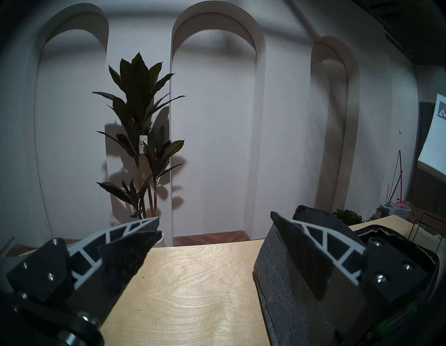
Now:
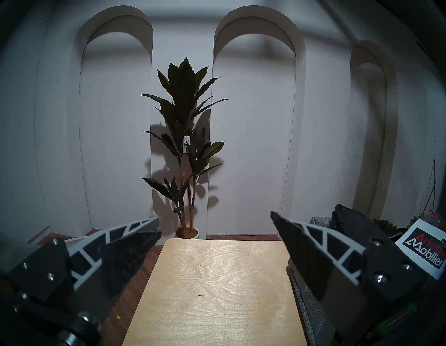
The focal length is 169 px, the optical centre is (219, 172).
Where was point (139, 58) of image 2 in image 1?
[95, 55]
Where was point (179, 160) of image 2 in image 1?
[137, 161]
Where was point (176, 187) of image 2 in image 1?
[134, 190]
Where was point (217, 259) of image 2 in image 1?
[162, 269]
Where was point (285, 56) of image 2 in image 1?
[246, 52]
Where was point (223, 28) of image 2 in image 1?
[182, 24]
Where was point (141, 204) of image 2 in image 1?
[101, 210]
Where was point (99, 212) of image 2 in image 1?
[59, 221]
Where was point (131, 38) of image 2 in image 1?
[88, 35]
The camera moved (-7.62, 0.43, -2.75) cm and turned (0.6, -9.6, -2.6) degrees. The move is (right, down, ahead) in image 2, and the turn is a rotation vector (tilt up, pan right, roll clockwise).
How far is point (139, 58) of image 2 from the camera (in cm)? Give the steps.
In image 1: (95, 55)
Lens distortion: too large to triangulate
Estimated depth: about 138.6 cm
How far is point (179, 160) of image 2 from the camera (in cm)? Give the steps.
In image 1: (137, 161)
Lens distortion: small
Corrected for the turn = (137, 161) rotated by (-0.6, 9.6, 2.6) degrees = (170, 161)
Disparity in x = 170 - 179 = -9 px, too small to triangulate
Estimated depth: about 131.0 cm
